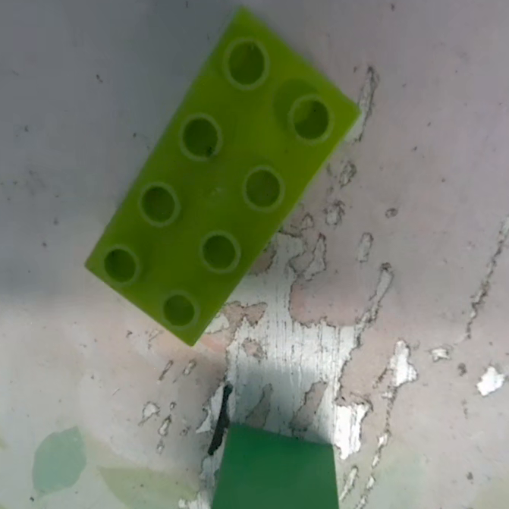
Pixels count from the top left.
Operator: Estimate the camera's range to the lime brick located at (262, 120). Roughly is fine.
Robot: Approximately 11 cm.
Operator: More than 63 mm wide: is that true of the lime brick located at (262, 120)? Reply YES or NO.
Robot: NO
